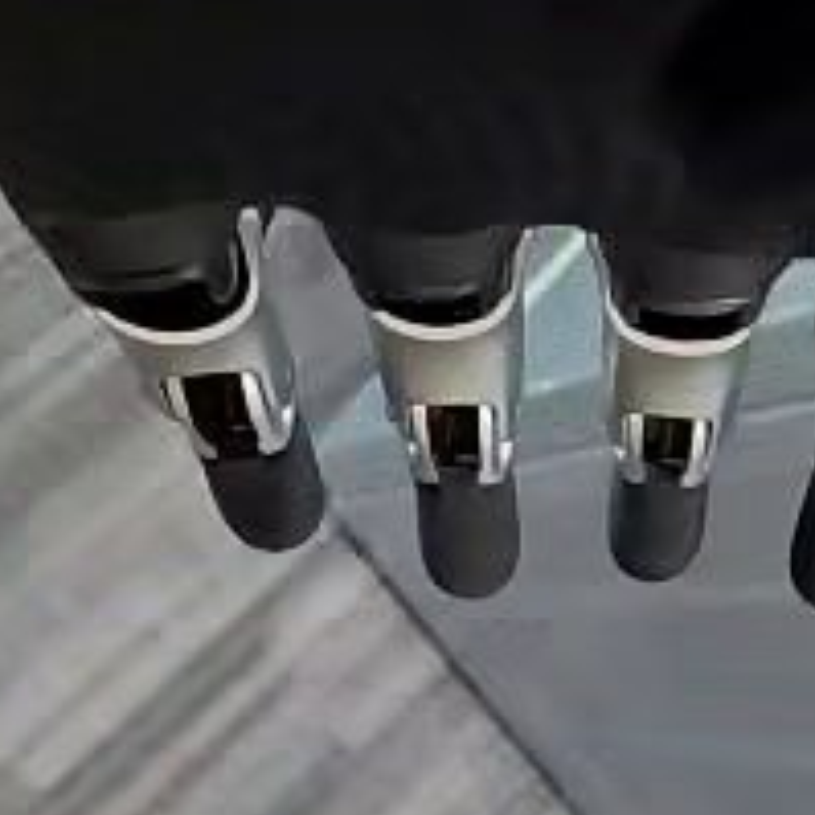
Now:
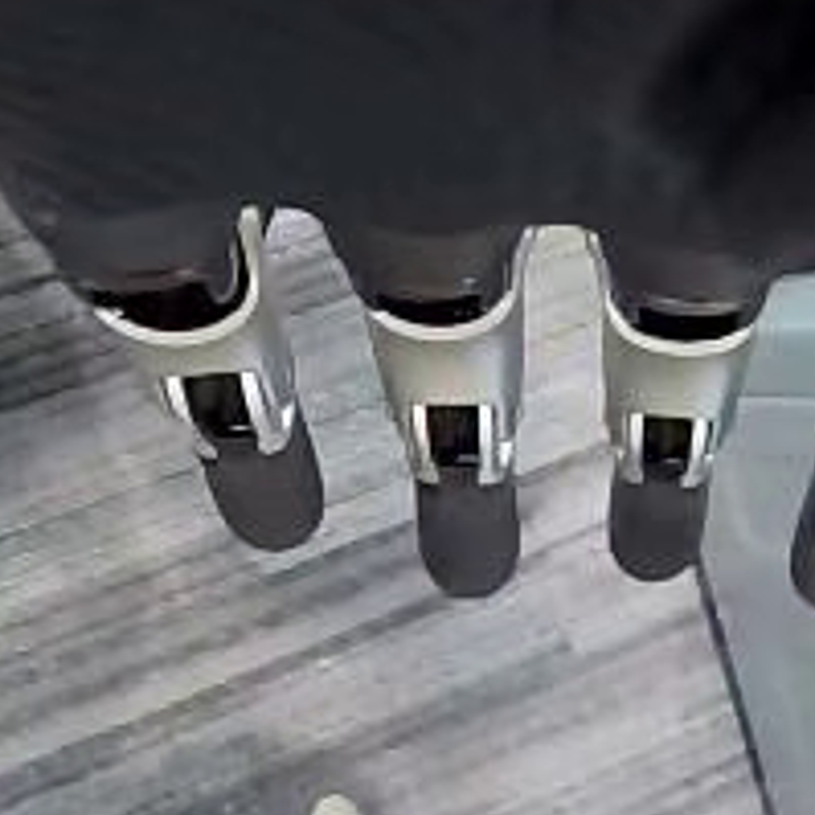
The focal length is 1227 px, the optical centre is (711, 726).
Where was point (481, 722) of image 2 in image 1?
out of view
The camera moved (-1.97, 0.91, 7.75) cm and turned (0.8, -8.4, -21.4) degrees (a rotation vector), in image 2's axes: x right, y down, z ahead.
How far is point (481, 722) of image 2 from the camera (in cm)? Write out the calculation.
Same point in image 1: out of view, so can't triangulate
Depth ≈ 67.9 cm
